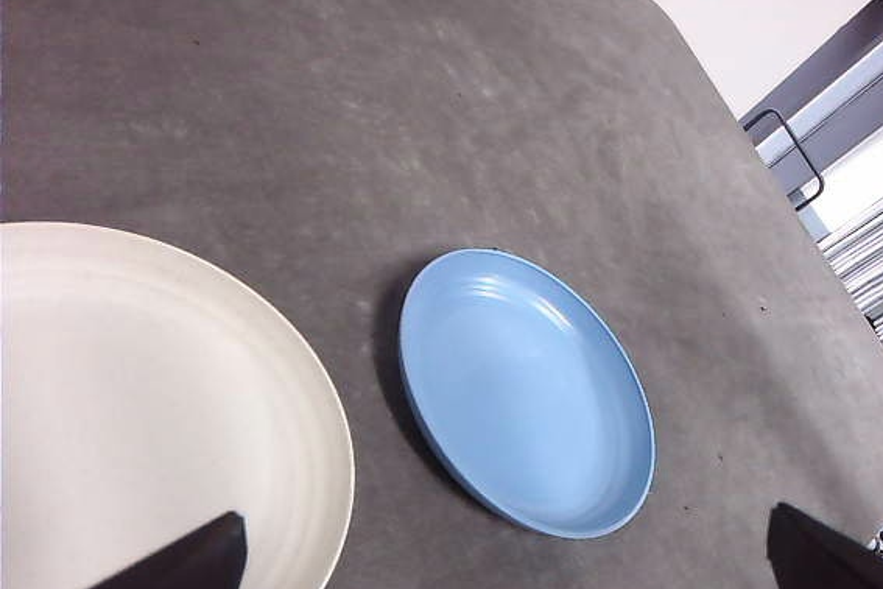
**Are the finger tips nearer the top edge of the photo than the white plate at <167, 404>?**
No

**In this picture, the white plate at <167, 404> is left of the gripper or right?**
Left

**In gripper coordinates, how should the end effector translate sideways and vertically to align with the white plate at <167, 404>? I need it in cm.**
Left by 15.3 cm, down by 5.9 cm

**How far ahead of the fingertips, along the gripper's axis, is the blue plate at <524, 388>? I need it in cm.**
Approximately 31.4 cm

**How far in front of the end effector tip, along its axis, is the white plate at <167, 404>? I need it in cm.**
Approximately 18.3 cm

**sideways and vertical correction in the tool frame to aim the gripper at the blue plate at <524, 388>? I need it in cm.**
Right by 0.8 cm, down by 10.7 cm

